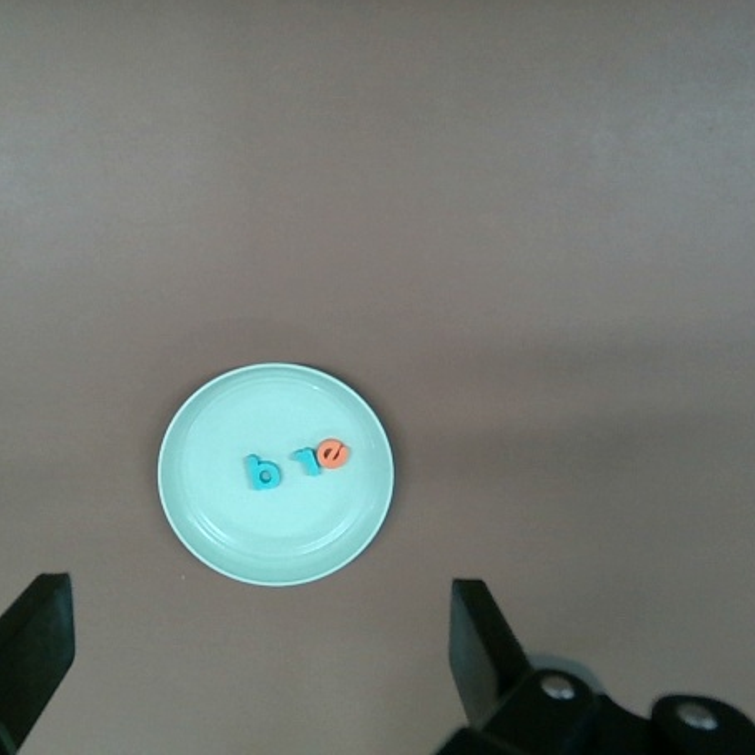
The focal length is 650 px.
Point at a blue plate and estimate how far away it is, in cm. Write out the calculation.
Location: (275, 518)
Edge pixels: (158, 474), (393, 474)
Size in the image = 393 - 158 = 235 px
Physical size ≈ 19.8 cm
Distance = focal length × physical size / size in the image = 650 × 19.8 / 235 = 54.8 cm
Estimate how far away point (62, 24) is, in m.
0.498
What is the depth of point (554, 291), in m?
0.536
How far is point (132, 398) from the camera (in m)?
0.554
